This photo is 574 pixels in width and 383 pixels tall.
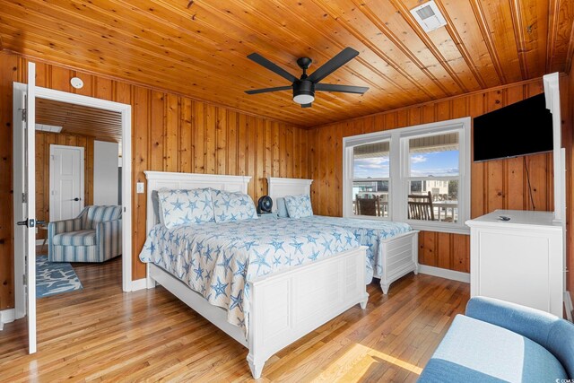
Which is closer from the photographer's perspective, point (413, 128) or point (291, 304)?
point (291, 304)

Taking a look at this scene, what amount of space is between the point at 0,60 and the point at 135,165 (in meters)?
1.36

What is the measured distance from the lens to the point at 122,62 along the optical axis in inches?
104

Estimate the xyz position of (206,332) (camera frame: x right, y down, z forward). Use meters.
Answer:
(-0.65, 1.14, 2.24)

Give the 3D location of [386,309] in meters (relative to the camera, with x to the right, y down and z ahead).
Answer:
(0.95, 1.13, 2.64)

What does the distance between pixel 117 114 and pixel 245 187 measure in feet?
7.26

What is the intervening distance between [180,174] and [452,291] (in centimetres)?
346

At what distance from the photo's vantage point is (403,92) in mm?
3416

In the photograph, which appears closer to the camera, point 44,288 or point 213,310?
point 213,310

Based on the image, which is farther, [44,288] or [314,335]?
[44,288]

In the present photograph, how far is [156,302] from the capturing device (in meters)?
2.79

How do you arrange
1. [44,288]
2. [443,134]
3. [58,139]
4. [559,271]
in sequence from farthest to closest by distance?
[58,139] > [443,134] > [44,288] > [559,271]

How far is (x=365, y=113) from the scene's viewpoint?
428 centimetres

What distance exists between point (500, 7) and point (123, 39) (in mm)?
2788

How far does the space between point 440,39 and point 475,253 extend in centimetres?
170

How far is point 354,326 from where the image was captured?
7.66 ft

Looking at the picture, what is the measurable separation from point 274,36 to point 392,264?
264 centimetres

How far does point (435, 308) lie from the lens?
2.67 metres

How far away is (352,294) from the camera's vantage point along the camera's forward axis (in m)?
2.51

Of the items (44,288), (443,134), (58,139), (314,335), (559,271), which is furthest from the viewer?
(58,139)

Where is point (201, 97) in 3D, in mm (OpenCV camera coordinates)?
(-1117, -1228, 3596)

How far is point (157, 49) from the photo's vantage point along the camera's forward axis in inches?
94.6

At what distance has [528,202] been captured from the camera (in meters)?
3.03
